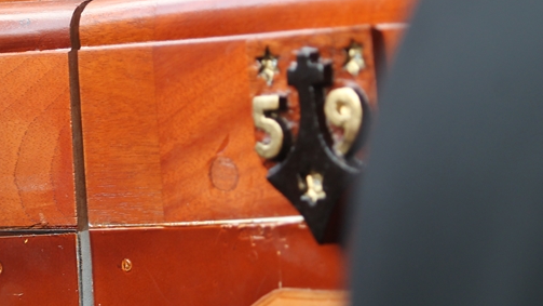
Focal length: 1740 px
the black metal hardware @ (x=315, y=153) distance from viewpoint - 1.25m.
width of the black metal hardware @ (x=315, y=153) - 0.07m.
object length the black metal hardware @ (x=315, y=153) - 0.14m.
